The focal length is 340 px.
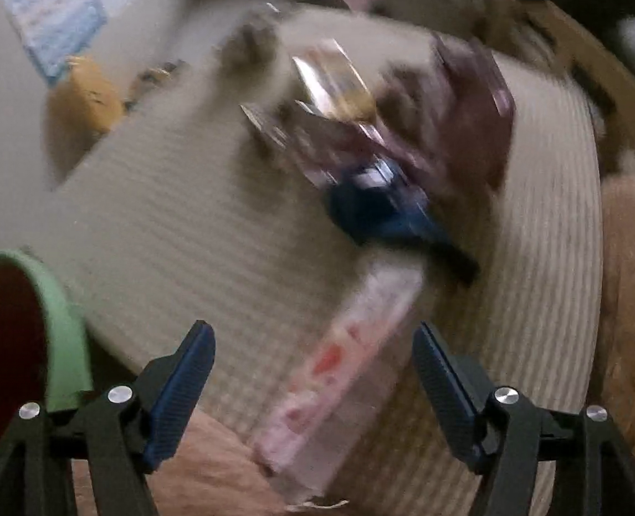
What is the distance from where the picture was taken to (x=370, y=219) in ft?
0.71

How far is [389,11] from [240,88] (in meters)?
0.43

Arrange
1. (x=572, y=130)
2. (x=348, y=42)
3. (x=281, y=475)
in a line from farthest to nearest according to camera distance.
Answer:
(x=348, y=42) > (x=572, y=130) > (x=281, y=475)

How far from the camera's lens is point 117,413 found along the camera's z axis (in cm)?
6.3

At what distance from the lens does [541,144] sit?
0.957ft

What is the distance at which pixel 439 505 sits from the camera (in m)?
0.16

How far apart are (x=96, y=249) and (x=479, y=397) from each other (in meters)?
0.30

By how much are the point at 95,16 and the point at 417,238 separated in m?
1.09

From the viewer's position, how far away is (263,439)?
0.543 ft

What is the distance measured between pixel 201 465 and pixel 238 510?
1.14 inches

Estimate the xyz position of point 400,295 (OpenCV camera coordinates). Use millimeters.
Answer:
(46, 21, 184)

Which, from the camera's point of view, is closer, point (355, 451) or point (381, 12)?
point (355, 451)

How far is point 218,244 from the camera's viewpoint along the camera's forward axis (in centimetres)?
25.3

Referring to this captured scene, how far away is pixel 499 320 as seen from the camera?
21.5cm

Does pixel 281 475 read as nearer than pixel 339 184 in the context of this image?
Yes

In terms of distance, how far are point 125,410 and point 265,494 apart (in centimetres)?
10.8

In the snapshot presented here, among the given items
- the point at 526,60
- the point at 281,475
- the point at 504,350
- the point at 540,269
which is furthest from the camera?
the point at 526,60

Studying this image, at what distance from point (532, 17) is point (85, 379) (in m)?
0.78

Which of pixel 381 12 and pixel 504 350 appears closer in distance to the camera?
pixel 504 350

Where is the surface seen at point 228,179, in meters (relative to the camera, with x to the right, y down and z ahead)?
(-0.078, -0.067, 0.283)

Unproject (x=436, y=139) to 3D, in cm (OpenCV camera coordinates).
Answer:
(8.5, -8.3, 22.0)

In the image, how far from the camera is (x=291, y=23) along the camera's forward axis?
421mm

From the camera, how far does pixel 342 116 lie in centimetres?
26.6
